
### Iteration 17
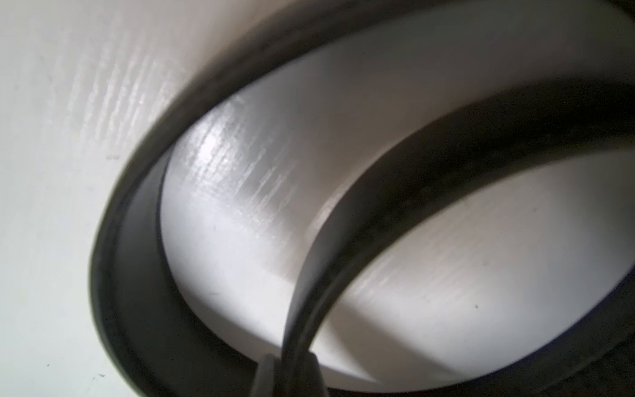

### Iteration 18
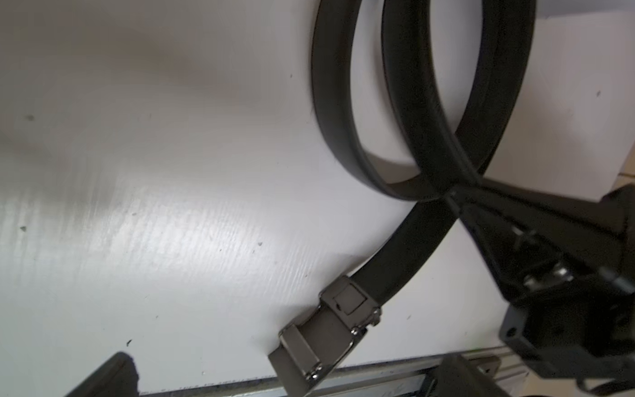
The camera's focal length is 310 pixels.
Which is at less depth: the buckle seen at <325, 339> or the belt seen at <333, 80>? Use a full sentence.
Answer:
Comparing the buckle seen at <325, 339> and the belt seen at <333, 80>, the smaller distance from the camera belongs to the belt.
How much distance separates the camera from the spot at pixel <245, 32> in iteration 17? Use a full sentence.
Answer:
Seen from the camera, the spot at pixel <245, 32> in iteration 17 lies at a depth of 66 mm.
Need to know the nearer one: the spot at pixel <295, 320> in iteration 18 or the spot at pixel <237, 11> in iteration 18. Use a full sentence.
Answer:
Out of the spot at pixel <295, 320> in iteration 18 and the spot at pixel <237, 11> in iteration 18, closest to the camera is the spot at pixel <237, 11> in iteration 18.
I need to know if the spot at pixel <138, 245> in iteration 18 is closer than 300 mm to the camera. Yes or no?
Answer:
yes
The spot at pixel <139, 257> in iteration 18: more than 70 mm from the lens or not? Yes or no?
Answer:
yes
